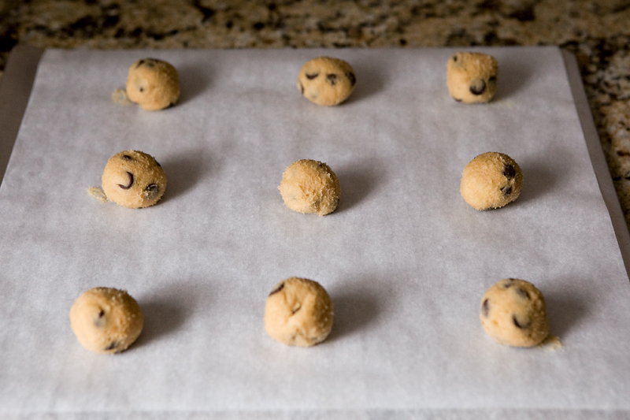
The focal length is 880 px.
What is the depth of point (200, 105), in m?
0.566
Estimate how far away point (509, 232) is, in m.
0.497
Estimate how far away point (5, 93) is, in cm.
56.2
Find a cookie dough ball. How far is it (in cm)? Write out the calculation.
Pixel: (106, 320)
Opposite edges: (70, 314), (142, 325)
Size in pixels = √((142 - 70)² + (325 - 314)²) = 73 px
True size ≈ 3.7 cm
Depth = focal length · true size / size in pixels = 880 · 3.7 / 73 = 44.6 cm
